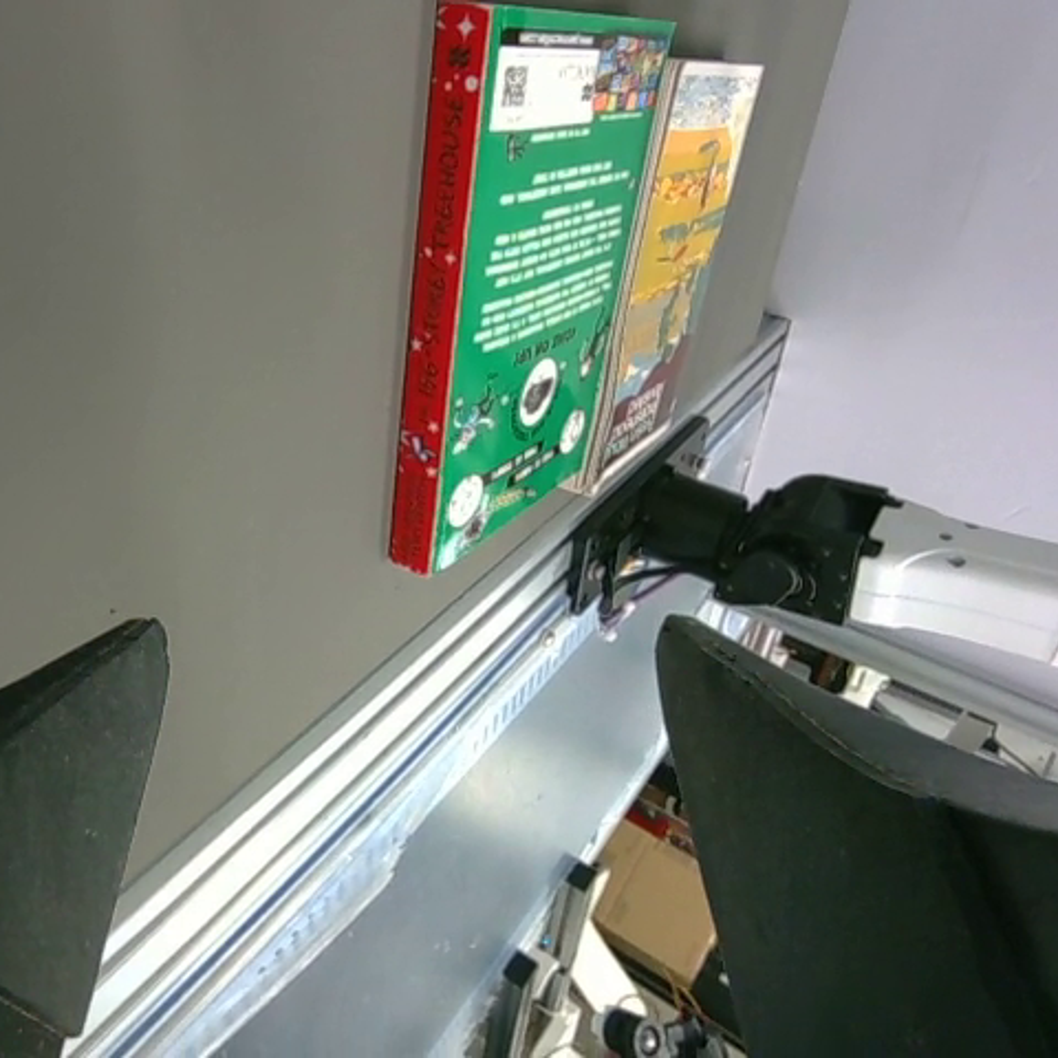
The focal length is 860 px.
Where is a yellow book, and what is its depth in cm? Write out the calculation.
Pixel: (684, 221)
Edges: (639, 438), (717, 62)
Apparent size = sqrt((717 - 639)^2 + (438 - 62)^2) = 384 px
True size ≈ 18.4 cm
Distance = focal length * true size / apparent size = 860 * 18.4 / 384 = 41.2 cm
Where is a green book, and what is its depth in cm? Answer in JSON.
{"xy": [536, 265], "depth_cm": 30.5}
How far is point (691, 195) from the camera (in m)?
0.390
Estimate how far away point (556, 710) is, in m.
0.628
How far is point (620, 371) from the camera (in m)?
0.398
